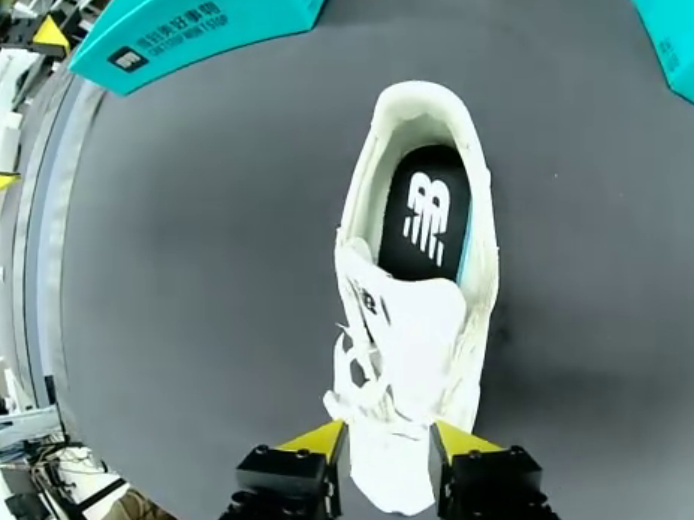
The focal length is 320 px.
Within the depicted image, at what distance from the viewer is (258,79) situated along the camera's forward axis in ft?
0.97

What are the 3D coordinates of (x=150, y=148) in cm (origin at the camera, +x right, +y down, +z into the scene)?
(-26.3, -15.5, 33.9)

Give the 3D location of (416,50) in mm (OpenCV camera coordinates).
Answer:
(57, -207, 250)

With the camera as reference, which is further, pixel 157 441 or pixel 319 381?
pixel 157 441

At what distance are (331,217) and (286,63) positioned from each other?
190 millimetres

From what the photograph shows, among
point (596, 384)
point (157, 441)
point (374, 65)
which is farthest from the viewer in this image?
point (157, 441)

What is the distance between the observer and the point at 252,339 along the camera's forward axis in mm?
272

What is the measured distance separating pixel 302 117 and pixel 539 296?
258mm

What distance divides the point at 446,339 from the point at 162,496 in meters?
0.50

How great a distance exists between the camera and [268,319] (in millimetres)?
268

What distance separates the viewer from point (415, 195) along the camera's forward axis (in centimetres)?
19.7

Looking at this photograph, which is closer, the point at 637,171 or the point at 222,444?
the point at 637,171

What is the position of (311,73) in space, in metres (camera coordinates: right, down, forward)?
(-0.041, -0.189, 0.277)

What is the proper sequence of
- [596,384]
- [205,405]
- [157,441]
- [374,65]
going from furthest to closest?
[157,441] > [205,405] > [374,65] > [596,384]

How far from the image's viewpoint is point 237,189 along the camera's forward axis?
28.8 cm

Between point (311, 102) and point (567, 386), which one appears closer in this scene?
point (567, 386)

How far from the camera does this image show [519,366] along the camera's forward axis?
20.7cm

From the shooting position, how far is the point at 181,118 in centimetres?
32.5

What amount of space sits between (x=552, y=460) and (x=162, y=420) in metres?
0.44

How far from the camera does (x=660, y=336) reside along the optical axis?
0.552ft

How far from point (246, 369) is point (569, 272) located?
294 mm

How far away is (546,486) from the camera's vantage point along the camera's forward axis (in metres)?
0.19

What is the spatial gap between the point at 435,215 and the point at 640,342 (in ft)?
0.71
